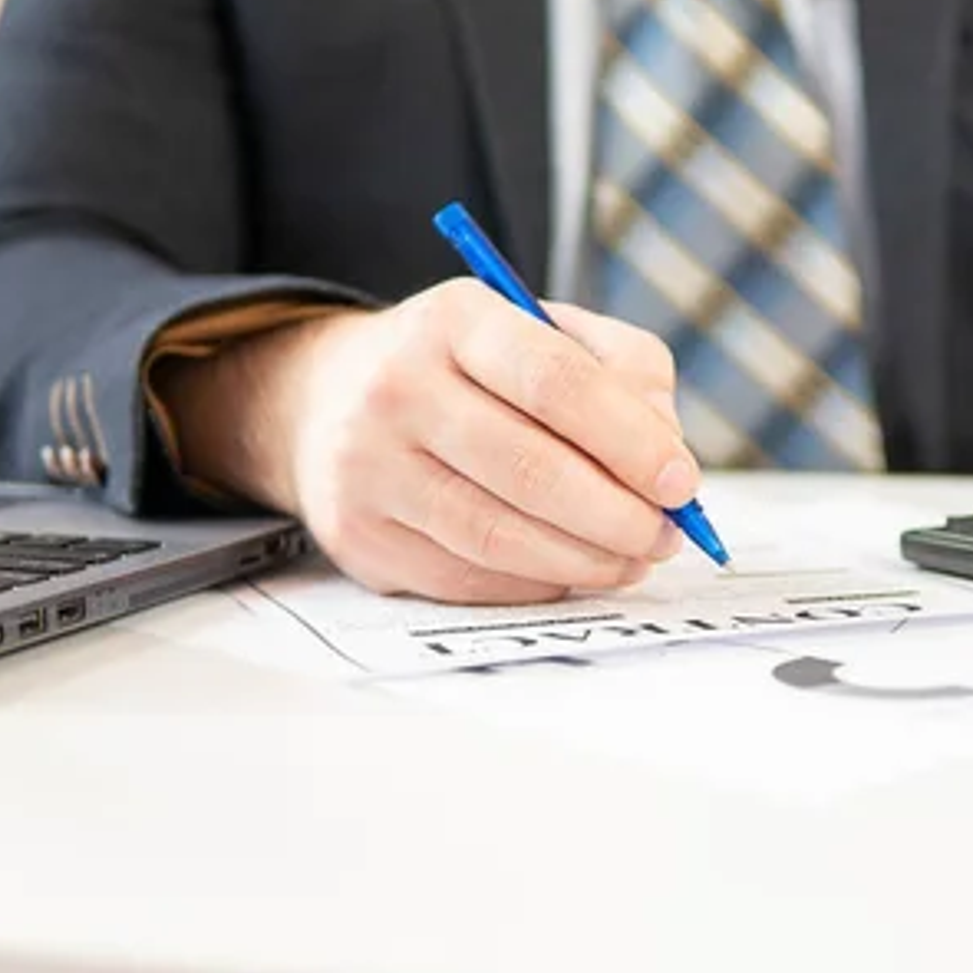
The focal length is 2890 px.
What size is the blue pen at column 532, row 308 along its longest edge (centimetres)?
13 centimetres
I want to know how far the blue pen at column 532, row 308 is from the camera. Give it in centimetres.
85 centimetres
